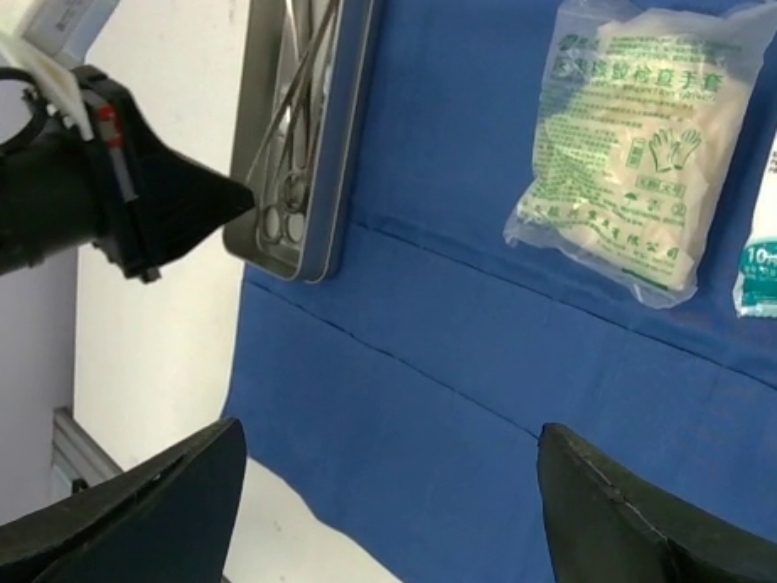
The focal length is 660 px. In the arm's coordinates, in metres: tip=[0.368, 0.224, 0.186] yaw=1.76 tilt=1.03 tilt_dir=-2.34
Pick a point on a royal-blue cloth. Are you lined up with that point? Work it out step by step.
Royal-blue cloth: pixel (400, 385)
Where the gripper would land, going straight down: (689, 371)
Error right in the image ≈ -0.165 m
Error up in the image ≈ -0.021 m
Image right, in the arm's axes = (cos(yaw), sin(yaw)) = (cos(1.76), sin(1.76)) = (-0.188, 0.982)
Image up, in the arm's axes = (-sin(yaw), cos(yaw)) = (-0.982, -0.188)
Move = error right × image right + error up × image up = -0.165 × (-0.188, 0.982) + (-0.021) × (-0.982, -0.188) = (0.052, -0.158) m
Target = tip + move = (0.368, 0.224) + (0.052, -0.158) = (0.420, 0.066) m
Length of the move = √(0.052² + (-0.158)²) = 0.166 m
Lined up (within 0.02 m)? 0.166 ≥ 0.02, so no
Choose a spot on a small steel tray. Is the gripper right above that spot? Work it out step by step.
Small steel tray: pixel (302, 105)
Where the gripper would land, going straight down: (689, 371)
Error right in the image ≈ -0.246 m
Error up in the image ≈ 0.151 m
Image right, in the arm's axes = (cos(yaw), sin(yaw)) = (cos(1.76), sin(1.76)) = (-0.188, 0.982)
Image up, in the arm's axes = (-sin(yaw), cos(yaw)) = (-0.982, -0.188)
Move = error right × image right + error up × image up = -0.246 × (-0.188, 0.982) + 0.151 × (-0.982, -0.188) = (-0.102, -0.270) m
Target = tip + move = (0.368, 0.224) + (-0.102, -0.270) = (0.266, -0.046) m
Length of the move = √((-0.102)² + (-0.270)²) = 0.289 m
Lined up (within 0.02 m)? 0.289 ≥ 0.02, so no
